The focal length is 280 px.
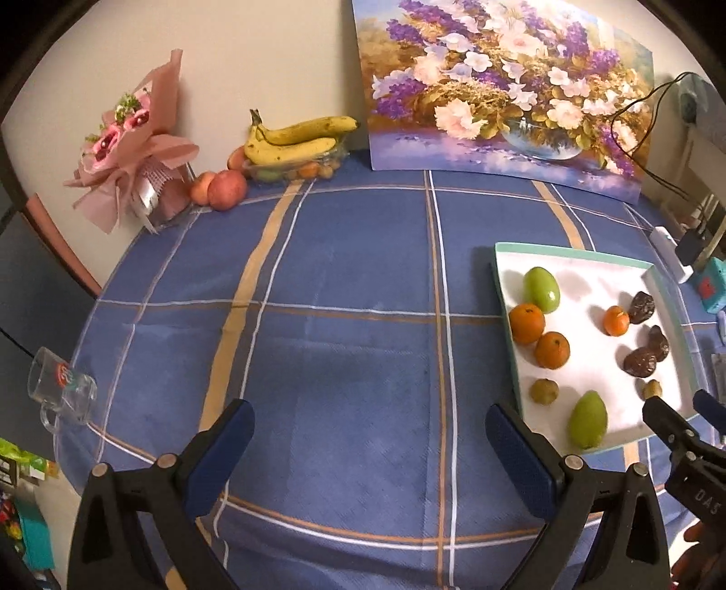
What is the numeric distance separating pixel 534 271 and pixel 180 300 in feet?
1.456

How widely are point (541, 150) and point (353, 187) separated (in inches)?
13.52

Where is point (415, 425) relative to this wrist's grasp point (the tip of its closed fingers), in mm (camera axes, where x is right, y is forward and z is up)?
(41, 90, -55)

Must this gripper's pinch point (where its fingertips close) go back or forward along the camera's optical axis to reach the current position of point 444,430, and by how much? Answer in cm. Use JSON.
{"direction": "forward", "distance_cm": 8.4}

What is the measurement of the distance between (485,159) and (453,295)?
0.958ft

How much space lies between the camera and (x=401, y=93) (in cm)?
33.0

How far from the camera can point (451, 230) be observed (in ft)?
1.095

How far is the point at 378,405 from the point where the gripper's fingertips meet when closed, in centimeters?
11.1

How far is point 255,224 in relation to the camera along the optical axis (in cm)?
39.0

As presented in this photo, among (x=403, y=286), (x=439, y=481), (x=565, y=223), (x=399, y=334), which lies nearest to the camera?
(x=439, y=481)

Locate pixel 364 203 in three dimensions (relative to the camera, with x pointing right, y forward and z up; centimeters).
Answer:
(-0.4, 38.1, 16.8)

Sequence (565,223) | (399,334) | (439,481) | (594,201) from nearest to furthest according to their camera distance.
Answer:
(439,481)
(399,334)
(565,223)
(594,201)

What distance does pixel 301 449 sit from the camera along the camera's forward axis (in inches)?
8.58

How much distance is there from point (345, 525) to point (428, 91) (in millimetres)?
554

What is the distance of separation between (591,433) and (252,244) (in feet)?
1.484

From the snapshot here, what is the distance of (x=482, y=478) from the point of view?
0.187 meters

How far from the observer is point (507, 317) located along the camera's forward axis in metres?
0.230

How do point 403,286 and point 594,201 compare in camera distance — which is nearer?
point 403,286

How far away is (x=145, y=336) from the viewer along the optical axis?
30.3 centimetres

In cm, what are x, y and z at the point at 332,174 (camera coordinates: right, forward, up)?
(-6.2, 44.4, 25.6)

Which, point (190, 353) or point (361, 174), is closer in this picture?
point (190, 353)

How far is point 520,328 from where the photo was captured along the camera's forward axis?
227 mm

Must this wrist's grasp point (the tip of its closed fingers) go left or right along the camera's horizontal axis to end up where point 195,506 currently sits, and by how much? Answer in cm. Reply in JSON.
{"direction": "left", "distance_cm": 4.9}

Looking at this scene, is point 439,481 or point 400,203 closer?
point 439,481

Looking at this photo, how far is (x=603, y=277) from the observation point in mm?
272

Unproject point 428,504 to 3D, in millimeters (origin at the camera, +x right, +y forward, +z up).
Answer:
(48, 182, -147)

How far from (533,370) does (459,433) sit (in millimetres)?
94
